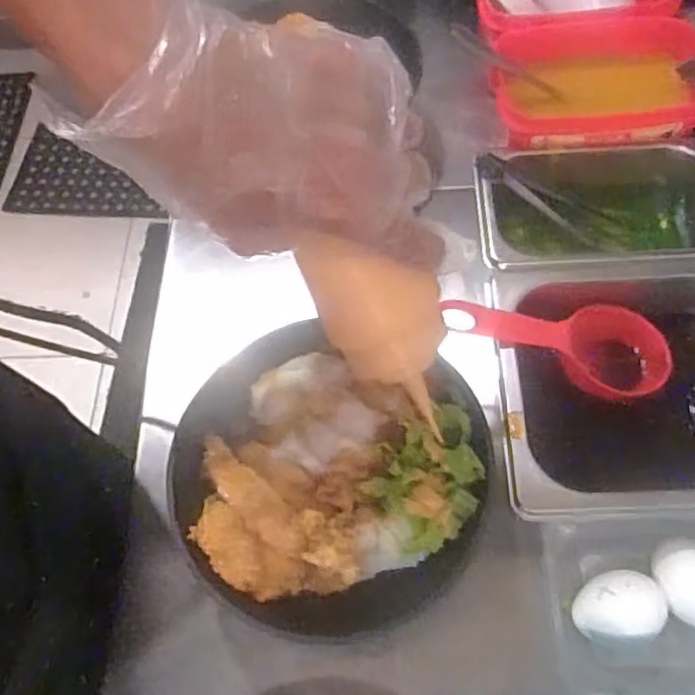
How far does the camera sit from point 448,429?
1.335 feet

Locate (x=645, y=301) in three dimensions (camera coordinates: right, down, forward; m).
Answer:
(0.199, -0.031, 0.452)

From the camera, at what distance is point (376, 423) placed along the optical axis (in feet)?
1.360

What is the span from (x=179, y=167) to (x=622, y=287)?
30.9 centimetres

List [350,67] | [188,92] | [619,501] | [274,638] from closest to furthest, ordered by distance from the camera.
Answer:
1. [188,92]
2. [350,67]
3. [619,501]
4. [274,638]

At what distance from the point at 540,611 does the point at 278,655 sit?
169mm

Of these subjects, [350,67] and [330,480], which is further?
[330,480]

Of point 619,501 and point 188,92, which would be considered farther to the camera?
point 619,501

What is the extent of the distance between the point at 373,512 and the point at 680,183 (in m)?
0.337

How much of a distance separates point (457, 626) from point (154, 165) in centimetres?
35.3

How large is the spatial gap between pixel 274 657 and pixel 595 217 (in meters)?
0.381

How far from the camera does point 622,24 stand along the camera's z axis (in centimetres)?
51.6

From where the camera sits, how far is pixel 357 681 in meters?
0.429

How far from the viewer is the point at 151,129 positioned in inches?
9.36

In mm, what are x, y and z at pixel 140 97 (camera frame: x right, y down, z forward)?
(-70, -85, 232)

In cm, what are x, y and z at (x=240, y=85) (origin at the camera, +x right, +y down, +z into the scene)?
(-3.9, -9.6, 24.9)

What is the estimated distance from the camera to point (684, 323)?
460 millimetres

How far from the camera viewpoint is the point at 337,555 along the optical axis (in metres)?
0.400

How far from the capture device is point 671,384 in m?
0.459

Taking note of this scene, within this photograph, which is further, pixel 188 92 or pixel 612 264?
pixel 612 264

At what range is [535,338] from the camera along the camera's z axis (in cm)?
43.0

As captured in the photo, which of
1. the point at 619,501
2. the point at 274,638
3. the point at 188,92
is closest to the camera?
the point at 188,92

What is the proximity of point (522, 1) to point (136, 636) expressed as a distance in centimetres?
57.4
